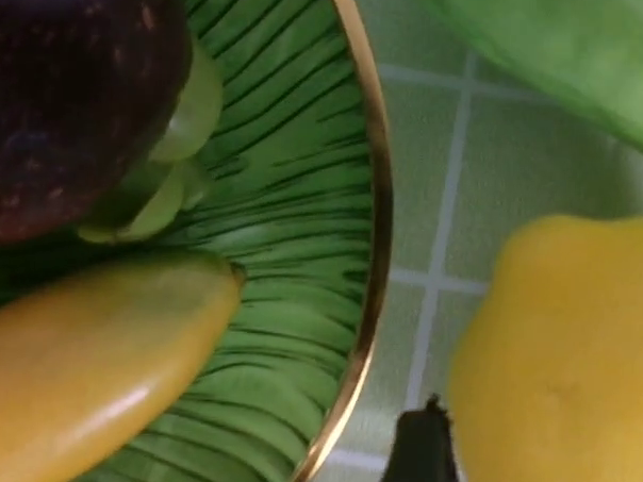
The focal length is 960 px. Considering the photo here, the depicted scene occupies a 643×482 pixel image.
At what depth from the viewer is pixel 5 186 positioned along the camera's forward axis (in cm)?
13.6

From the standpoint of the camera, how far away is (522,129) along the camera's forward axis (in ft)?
0.644

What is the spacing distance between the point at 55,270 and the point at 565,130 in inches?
4.19

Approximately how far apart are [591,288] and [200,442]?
7.8cm

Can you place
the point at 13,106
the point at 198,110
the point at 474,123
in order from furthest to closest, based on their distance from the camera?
the point at 474,123, the point at 198,110, the point at 13,106

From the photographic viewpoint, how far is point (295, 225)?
17.1cm

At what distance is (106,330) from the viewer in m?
0.165

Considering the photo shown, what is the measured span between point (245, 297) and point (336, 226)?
0.088ft

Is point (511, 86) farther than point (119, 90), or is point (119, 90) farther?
point (511, 86)

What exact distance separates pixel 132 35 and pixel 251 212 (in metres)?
0.049

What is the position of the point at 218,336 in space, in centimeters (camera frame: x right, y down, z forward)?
(-1.9, 1.7, 17.6)

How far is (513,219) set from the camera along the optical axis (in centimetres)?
19.8

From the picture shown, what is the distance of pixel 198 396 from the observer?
18.3 cm

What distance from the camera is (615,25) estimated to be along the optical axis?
6.12 inches

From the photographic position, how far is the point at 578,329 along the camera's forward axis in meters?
0.145

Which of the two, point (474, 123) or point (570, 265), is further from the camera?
point (474, 123)

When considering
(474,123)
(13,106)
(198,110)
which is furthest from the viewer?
(474,123)

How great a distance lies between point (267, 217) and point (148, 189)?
2.3 centimetres

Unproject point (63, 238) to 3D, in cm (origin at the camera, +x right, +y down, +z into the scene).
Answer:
(-5.1, 0.0, 19.2)

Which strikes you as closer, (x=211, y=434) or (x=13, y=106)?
(x=13, y=106)

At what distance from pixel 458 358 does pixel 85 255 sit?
7.8 cm

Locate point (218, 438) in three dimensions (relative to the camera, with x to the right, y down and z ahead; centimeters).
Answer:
(-1.9, 3.6, 17.7)

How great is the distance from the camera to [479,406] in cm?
15.1
